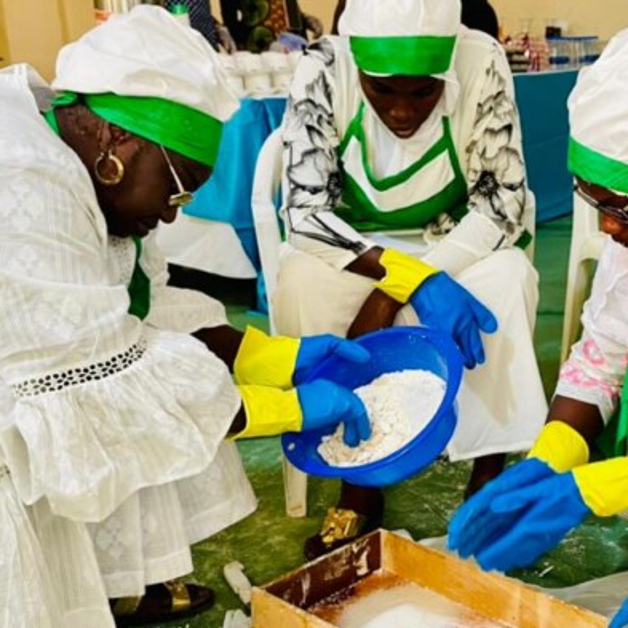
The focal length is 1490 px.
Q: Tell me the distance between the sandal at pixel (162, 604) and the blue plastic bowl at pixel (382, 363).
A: distance from the sandal at pixel (162, 604) to the blue plastic bowl at pixel (382, 363) is roughly 0.54 metres
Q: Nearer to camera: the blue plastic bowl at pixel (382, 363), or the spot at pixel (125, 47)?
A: Of the blue plastic bowl at pixel (382, 363) and the spot at pixel (125, 47), nearest the camera position is the spot at pixel (125, 47).
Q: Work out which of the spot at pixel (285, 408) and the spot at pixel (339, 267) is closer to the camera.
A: Comparing how far the spot at pixel (285, 408) and the spot at pixel (339, 267) are from the camera, the nearer is the spot at pixel (285, 408).
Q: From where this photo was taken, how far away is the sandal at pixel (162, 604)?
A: The photo places the sandal at pixel (162, 604) at a depth of 2.38 metres.
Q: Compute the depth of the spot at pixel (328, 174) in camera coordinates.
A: The spot at pixel (328, 174) lies at roughly 2.71 metres from the camera.
